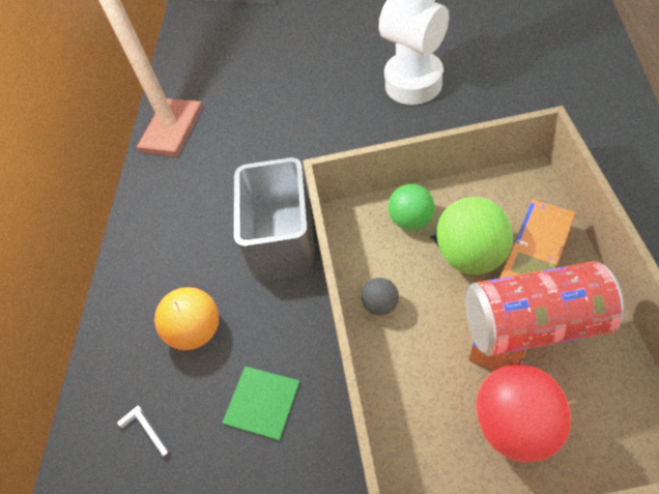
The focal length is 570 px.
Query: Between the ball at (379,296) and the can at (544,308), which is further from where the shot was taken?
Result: The ball
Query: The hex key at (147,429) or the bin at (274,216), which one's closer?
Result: The hex key
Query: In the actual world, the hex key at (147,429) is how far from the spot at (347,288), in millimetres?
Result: About 250 mm
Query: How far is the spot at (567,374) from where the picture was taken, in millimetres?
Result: About 548 mm
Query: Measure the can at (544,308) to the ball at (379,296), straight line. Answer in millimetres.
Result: About 162 mm
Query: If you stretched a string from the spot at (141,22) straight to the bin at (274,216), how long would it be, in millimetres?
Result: About 928 mm
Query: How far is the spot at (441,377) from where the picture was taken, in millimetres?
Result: About 561 mm
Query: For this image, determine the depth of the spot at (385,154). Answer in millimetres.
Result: About 647 mm
